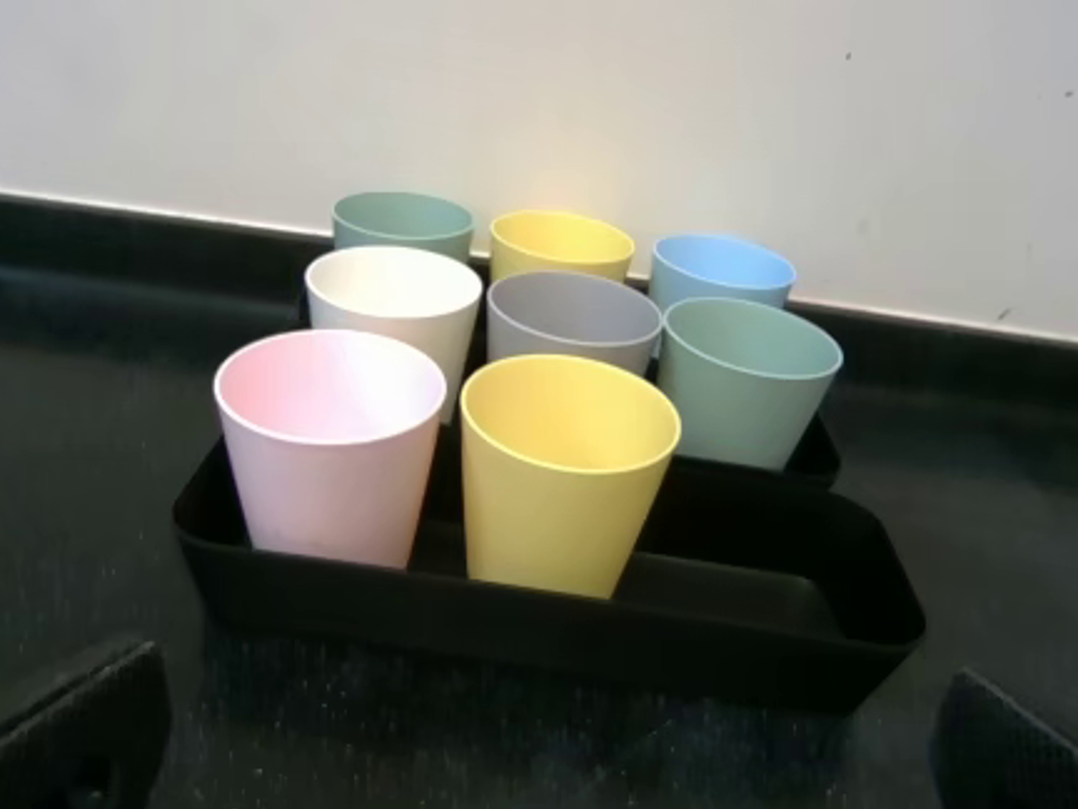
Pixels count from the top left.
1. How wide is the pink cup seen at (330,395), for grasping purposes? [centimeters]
Somewhere near 6.7 cm.
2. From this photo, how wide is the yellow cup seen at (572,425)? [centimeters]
6.4 cm wide.
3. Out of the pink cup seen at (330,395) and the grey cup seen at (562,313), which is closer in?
Pretty sure it's the pink cup.
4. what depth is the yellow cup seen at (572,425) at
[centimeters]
Its depth is about 31.6 cm.
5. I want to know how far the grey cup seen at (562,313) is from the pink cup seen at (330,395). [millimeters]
My estimate is 131 mm.
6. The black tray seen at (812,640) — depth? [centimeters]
26.4 cm, roughly.
